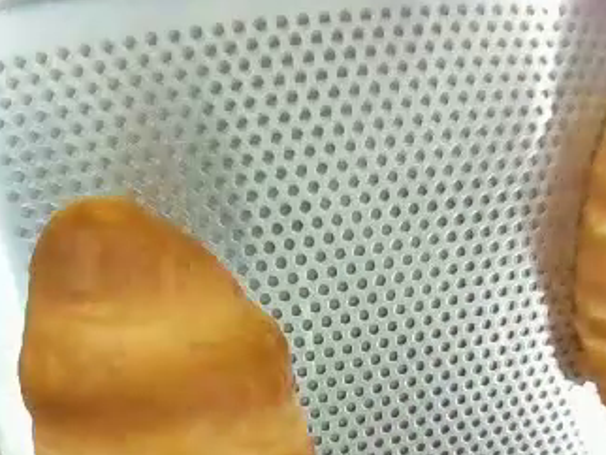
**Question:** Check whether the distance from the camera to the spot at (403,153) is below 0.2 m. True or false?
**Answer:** False

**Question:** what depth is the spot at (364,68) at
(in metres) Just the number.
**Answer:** 0.260

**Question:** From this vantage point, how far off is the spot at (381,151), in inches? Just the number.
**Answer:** 10.5

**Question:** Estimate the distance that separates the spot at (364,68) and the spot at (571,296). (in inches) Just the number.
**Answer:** 5.6

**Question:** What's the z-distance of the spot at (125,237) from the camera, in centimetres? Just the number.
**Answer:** 9.8

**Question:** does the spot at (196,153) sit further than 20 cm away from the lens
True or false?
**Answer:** True

